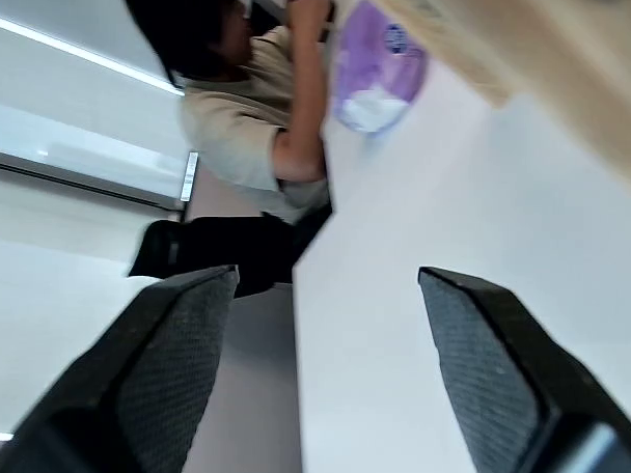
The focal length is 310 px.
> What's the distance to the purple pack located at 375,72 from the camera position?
32.8 centimetres
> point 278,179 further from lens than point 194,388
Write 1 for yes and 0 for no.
1
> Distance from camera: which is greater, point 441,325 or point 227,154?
Point 227,154
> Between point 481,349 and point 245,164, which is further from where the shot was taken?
Point 245,164
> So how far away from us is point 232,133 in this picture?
64.7 centimetres
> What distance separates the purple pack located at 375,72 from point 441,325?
31.1 centimetres
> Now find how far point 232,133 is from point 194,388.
63.7 centimetres
